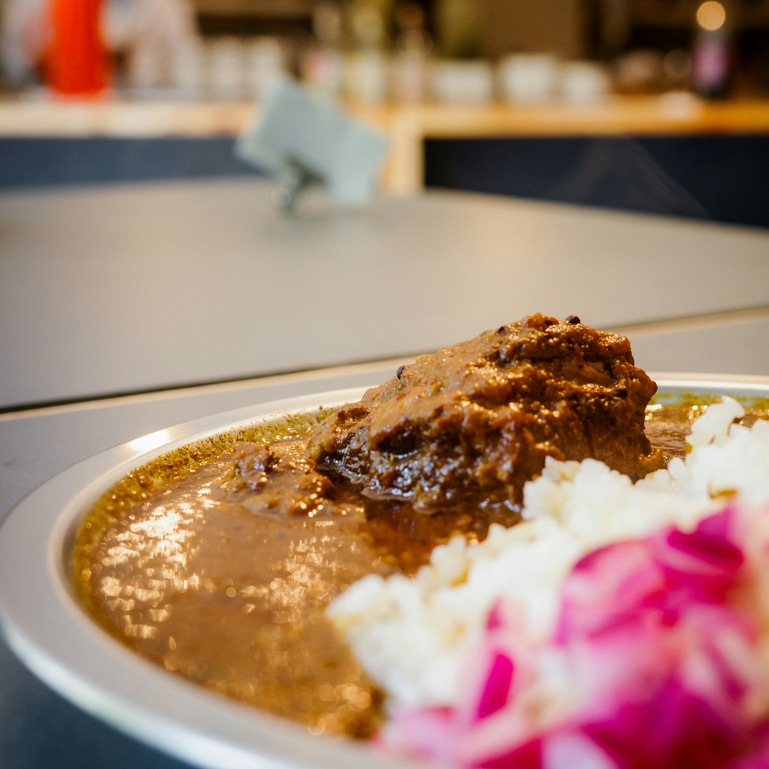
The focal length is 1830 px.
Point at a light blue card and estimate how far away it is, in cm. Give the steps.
Location: (313, 144)
Endpoints: (257, 114), (376, 179)
Size in the image = √((376 - 257)² + (179 - 114)²) = 136 px
True size ≈ 8.0 cm
Depth = focal length × true size / size in the image = 1830 × 8.0 / 136 = 107.6 cm
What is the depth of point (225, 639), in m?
0.537
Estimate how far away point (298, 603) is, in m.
0.548
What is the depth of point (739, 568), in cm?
51.7
